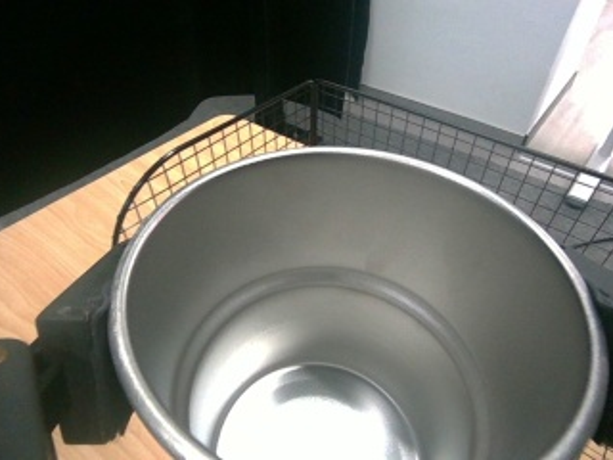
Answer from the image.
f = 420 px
1. please estimate depth for the steel cup at (355,317)
about 12.3 cm
2. please estimate depth for the spot at pixel (186,298)
about 9.2 cm
3. please estimate depth for the spot at pixel (397,204)
about 10.5 cm
4. please estimate depth for the spot at pixel (476,292)
about 9.6 cm
5. please estimate depth for the spot at pixel (272,181)
about 9.9 cm
6. please estimate depth for the spot at pixel (422,338)
about 11.1 cm
